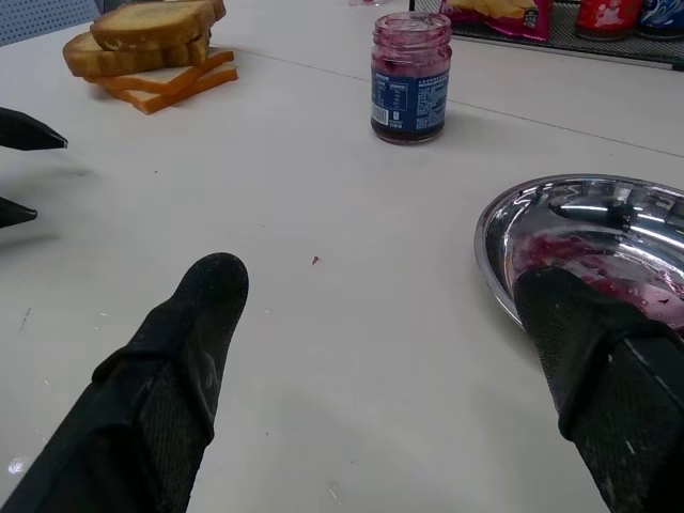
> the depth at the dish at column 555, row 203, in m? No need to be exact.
0.23 m
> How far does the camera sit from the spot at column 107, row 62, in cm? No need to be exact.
39 cm
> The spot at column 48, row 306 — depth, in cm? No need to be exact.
22 cm
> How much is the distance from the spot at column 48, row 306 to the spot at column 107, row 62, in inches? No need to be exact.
11 in
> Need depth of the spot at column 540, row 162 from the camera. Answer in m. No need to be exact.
0.29 m
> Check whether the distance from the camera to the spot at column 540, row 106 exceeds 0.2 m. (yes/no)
yes
